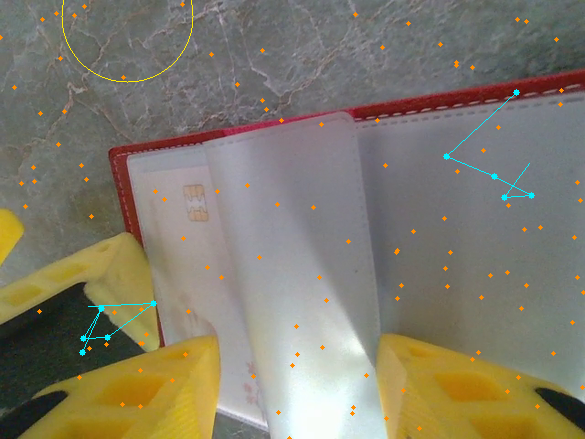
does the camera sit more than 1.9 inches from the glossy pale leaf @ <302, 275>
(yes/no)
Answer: Yes.
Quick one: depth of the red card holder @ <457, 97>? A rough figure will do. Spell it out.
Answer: Three inches.
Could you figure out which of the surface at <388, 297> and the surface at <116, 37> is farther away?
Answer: The surface at <116, 37>.
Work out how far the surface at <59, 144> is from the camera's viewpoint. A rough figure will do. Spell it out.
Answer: Six inches.
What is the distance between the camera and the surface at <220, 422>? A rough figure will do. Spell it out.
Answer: Six inches.
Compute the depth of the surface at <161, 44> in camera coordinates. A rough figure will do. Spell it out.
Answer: Five inches.
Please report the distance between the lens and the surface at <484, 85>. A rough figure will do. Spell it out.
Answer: Three inches.
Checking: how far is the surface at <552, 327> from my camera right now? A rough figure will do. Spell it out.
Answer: Three inches.
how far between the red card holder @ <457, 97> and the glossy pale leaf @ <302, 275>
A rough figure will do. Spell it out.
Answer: Two inches.
